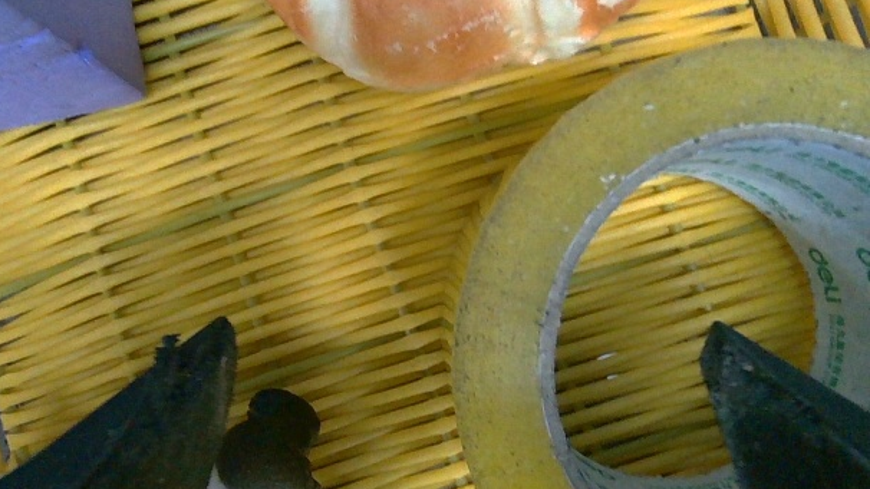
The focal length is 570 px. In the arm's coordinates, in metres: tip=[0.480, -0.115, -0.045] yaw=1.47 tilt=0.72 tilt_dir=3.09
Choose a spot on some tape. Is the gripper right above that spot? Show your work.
Tape: pixel (763, 119)
Going straight down, the gripper lands at: (467, 340)
Gap right in the image ≈ 0.049 m
Gap up in the image ≈ 0.037 m
Image right, in the arm's axes = (cos(yaw), sin(yaw)) = (cos(1.47), sin(1.47)) = (0.101, 0.995)
Image up, in the arm's axes = (-sin(yaw), cos(yaw)) = (-0.995, 0.101)
Move = gap right * image right + gap up * image up = 0.049 * (0.101, 0.995) + 0.037 * (-0.995, 0.101) = (-0.032, 0.052) m
Target = tip + move = (0.480, -0.115) + (-0.032, 0.052) = (0.448, -0.063) m
Length of the move = sqrt((-0.032)^2 + 0.052^2) = 0.061 m
Lined up (within 0.02 m)? 0.061 >= 0.02, so no
